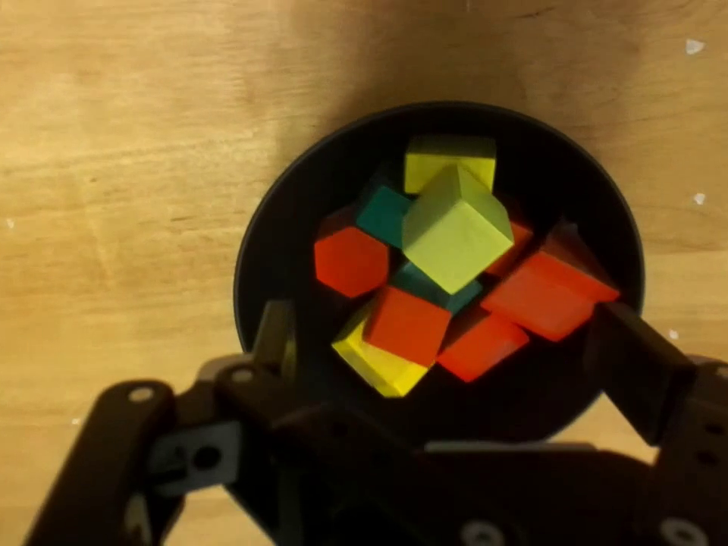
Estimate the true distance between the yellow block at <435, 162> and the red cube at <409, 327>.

About 7 cm

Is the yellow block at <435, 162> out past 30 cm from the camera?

Nope

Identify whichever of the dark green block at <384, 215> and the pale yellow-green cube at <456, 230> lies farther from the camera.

The dark green block

